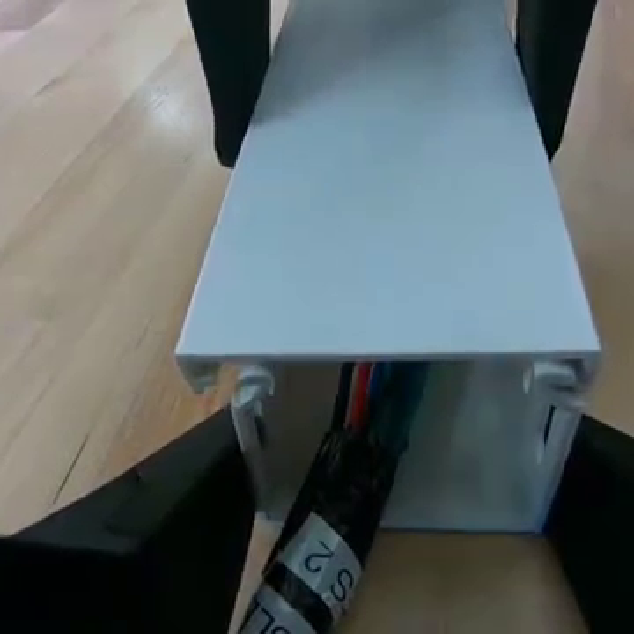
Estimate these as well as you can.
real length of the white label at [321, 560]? ~13 millimeters
